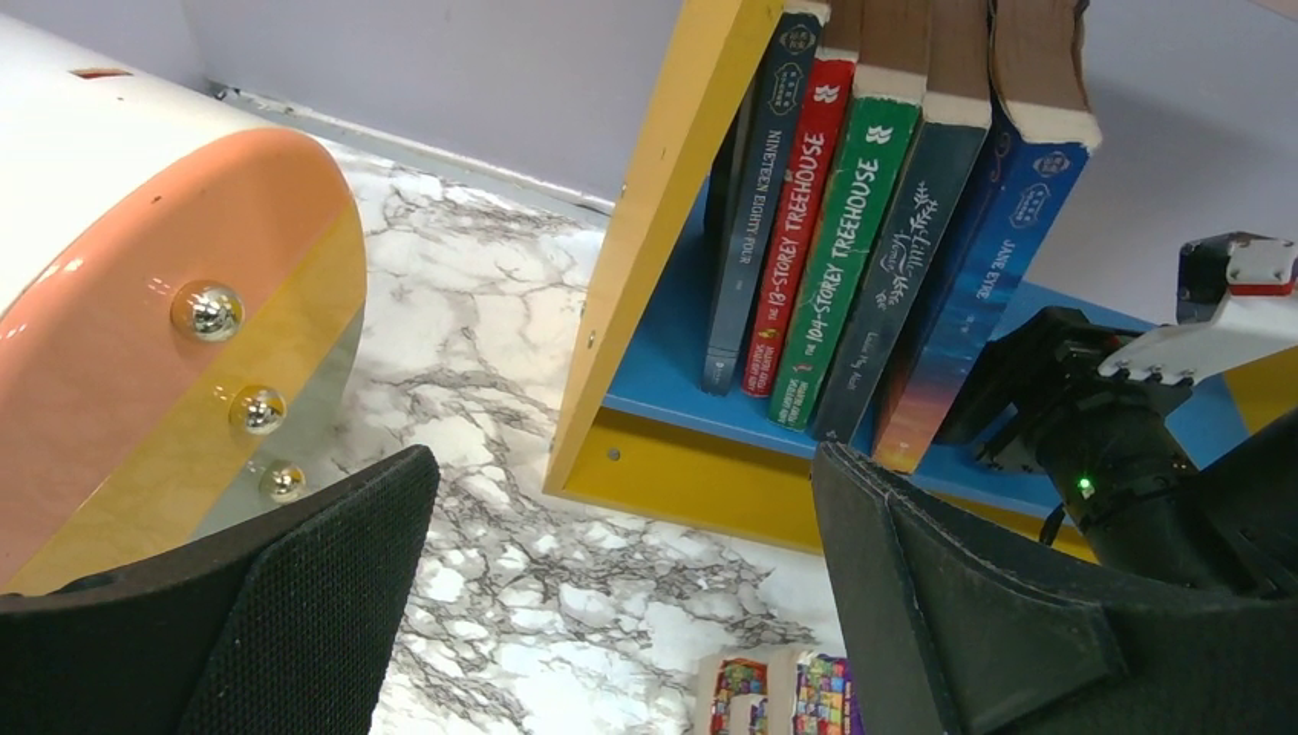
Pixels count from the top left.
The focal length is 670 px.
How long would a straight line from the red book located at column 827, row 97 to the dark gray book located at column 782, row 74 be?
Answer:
about 0.9 inches
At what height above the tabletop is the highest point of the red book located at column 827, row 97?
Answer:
about 13.1 inches
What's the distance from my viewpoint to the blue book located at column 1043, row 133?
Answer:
about 8.7 inches
